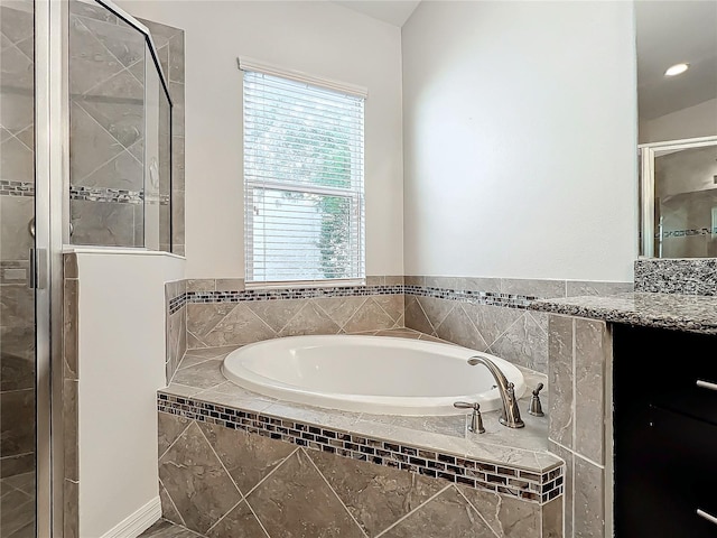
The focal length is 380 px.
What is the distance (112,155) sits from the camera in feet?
6.32

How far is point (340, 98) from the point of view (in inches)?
110

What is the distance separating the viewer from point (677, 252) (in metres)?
1.26

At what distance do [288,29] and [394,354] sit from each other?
7.42 feet

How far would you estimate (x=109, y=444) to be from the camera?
4.58ft

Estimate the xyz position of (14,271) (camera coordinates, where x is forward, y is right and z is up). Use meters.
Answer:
(1.23, -1.11, -0.01)

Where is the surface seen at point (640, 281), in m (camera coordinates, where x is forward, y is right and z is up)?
(1.36, 1.00, -0.05)

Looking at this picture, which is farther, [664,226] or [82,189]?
[82,189]

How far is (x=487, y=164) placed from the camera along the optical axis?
2098 millimetres

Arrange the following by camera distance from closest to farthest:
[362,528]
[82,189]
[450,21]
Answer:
1. [362,528]
2. [82,189]
3. [450,21]

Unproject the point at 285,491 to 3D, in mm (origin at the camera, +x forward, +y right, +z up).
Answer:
(1262, -242, -733)

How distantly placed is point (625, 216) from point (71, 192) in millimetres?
2113

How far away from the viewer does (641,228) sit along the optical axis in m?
1.37

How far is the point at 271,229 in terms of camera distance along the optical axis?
2.57m

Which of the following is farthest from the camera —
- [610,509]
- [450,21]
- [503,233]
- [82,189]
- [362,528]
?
[450,21]

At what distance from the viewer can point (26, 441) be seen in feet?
4.08

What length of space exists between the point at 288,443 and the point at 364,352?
3.47 feet

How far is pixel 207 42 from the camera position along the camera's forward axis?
2379 millimetres

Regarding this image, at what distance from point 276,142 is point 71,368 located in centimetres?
178

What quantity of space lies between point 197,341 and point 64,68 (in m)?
1.51

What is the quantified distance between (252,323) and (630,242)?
206cm

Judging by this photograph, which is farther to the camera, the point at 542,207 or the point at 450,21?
the point at 450,21

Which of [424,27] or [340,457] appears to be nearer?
[340,457]
